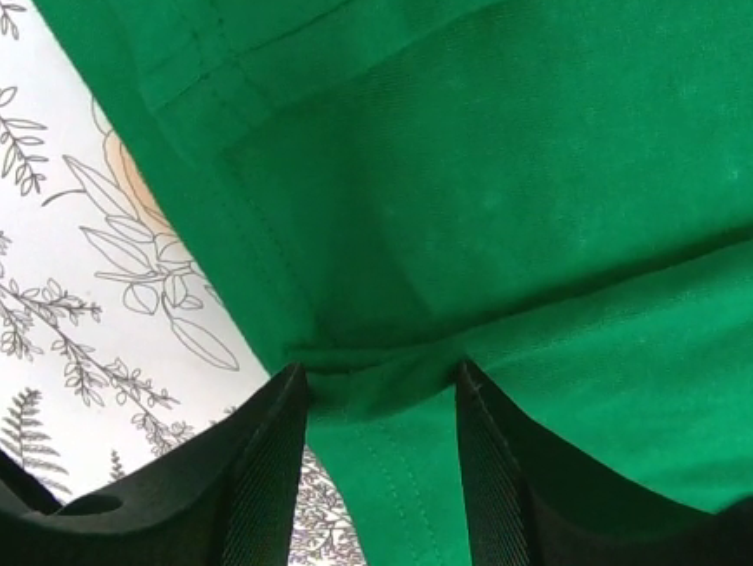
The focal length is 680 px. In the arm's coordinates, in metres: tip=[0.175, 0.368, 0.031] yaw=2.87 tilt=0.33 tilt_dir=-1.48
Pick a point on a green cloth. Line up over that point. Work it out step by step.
Green cloth: at (587, 131)
Spot straight below the gripper: (382, 363)
Gap right in the image ~ 0.037 m
Gap up in the image ~ 0.054 m
Image right, in the arm's axes = (cos(yaw), sin(yaw)) = (cos(2.87), sin(2.87)) = (-0.963, 0.268)
Image up, in the arm's axes = (-sin(yaw), cos(yaw)) = (-0.268, -0.963)
Move = gap right * image right + gap up * image up = 0.037 * (-0.963, 0.268) + 0.054 * (-0.268, -0.963) = (-0.050, -0.042) m
Goal = tip + move = (0.175, 0.368) + (-0.050, -0.042) = (0.125, 0.326) m
Distance to move = sqrt((-0.050)**2 + (-0.042)**2) = 0.065 m
Lined up to begin with (within 0.02 m)? 0.065 >= 0.02, so no
